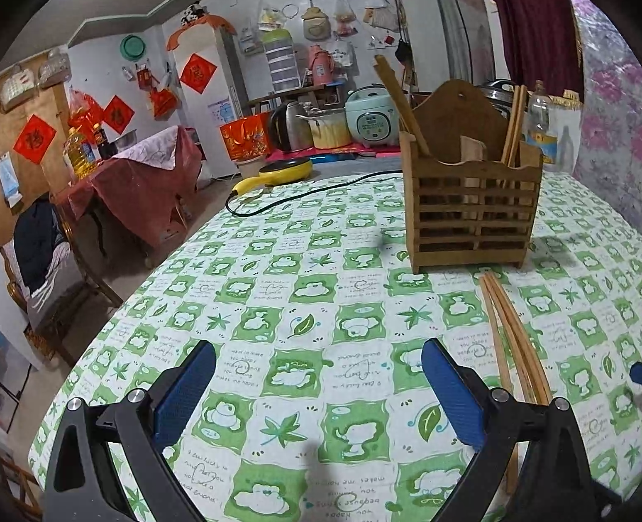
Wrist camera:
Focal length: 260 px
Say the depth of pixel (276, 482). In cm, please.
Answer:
About 10.7 centimetres.
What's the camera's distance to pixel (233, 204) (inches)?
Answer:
About 22.5 inches.
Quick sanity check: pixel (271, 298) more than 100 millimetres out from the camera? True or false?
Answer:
True.
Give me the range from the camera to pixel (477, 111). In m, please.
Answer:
About 0.202 metres.
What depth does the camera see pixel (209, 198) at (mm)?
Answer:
About 2139 millimetres.
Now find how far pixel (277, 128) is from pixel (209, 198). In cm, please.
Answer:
About 146.6 centimetres.
